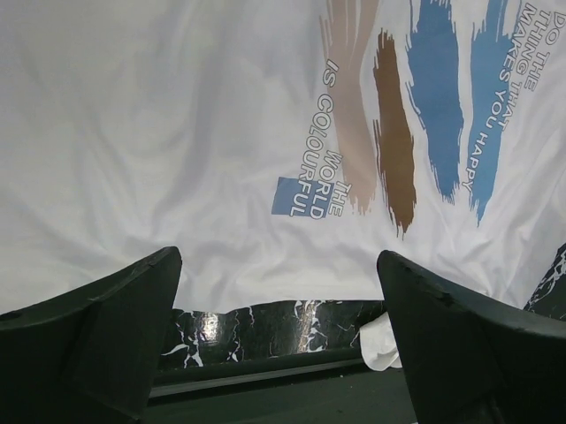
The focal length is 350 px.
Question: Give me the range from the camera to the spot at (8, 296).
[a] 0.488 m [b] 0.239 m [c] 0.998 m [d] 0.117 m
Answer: [b]

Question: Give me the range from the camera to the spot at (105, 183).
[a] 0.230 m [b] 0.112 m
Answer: [a]

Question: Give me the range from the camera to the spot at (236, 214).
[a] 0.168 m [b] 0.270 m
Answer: [b]

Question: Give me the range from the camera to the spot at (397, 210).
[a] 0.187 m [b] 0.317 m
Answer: [b]

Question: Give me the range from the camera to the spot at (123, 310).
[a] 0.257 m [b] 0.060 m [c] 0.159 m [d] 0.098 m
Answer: [d]

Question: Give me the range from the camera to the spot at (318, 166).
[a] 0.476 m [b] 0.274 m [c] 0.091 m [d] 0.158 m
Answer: [b]

